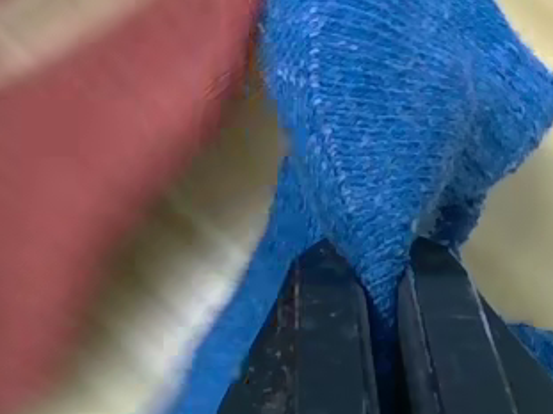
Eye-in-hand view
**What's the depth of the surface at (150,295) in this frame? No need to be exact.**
Approximately 17cm

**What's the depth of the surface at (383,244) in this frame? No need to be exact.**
Approximately 8cm

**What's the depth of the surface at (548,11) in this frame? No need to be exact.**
Approximately 16cm

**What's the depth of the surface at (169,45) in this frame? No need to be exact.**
Approximately 17cm

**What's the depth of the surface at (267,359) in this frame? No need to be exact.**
Approximately 7cm

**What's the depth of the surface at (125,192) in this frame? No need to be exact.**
Approximately 16cm

